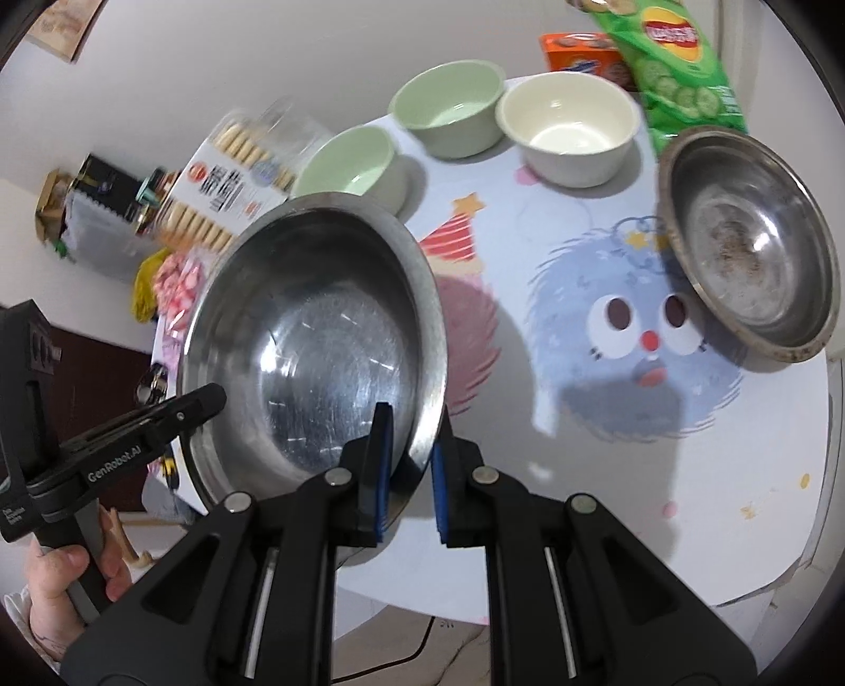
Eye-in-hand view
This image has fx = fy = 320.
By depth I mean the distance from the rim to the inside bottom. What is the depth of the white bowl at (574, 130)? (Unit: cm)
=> 6 centimeters
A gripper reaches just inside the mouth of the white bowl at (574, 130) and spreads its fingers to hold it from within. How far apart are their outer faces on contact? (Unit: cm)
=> 10 centimeters
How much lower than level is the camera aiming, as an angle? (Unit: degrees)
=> 63°
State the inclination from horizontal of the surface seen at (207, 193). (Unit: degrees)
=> 75°
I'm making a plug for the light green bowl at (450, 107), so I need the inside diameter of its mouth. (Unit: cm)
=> 11 centimeters
